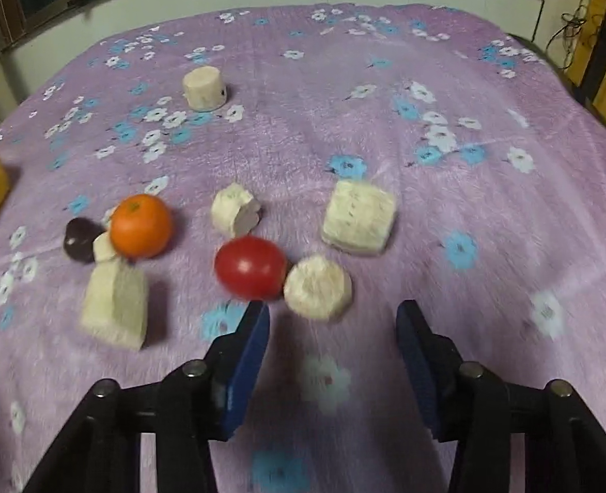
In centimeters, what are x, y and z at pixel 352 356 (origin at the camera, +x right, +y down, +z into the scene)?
(2.0, 4.5, 12.3)

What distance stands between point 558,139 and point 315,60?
23.8cm

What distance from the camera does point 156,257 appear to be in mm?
158

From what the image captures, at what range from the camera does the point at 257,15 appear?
15.85 inches

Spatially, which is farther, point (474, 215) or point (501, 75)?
point (501, 75)

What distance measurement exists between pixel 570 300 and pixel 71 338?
0.26m

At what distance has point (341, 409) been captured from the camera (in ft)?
0.37

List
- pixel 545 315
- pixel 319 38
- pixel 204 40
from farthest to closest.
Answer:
1. pixel 204 40
2. pixel 319 38
3. pixel 545 315

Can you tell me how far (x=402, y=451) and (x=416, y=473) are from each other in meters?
0.01

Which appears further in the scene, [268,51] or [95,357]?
[268,51]

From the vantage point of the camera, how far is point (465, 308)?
0.13 m

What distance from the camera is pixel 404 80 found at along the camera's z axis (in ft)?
0.77

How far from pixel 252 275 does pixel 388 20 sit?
0.41 metres

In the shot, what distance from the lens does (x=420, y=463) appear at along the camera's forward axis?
0.09 metres

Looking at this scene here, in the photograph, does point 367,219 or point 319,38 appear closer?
point 367,219

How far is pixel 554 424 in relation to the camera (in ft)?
0.16

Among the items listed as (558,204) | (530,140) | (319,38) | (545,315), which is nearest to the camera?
(545,315)

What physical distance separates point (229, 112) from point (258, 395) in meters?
0.20

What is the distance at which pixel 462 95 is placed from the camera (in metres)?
0.22

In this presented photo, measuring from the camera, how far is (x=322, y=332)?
131 mm

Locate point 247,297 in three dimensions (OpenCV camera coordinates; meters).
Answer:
(-0.024, 0.022, 0.132)

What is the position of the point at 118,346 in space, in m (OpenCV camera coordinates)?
(-0.090, 0.049, 0.131)

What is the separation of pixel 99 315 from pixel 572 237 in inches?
9.45
